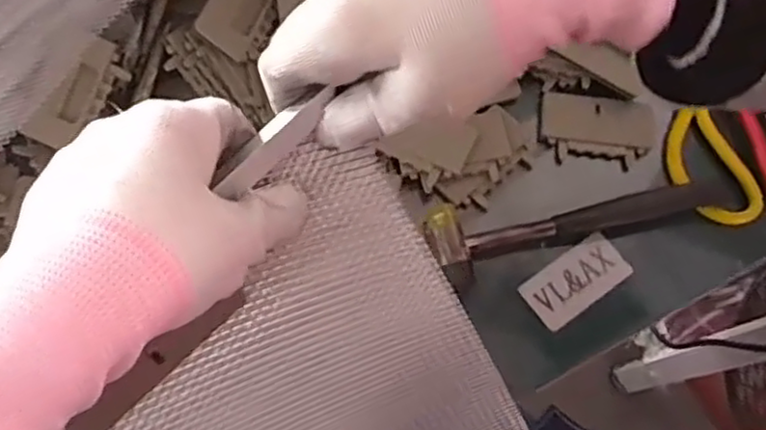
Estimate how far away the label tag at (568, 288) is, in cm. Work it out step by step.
Edges: (533, 313), (617, 249)
Physical size ≈ 7.8 cm
Size in pixels = √((617 - 533)² + (313 - 249)²) = 106 px
Focal length ≈ 690 px
Distance = focal length · physical size / size in pixels = 690 · 7.8 / 106 = 50.8 cm
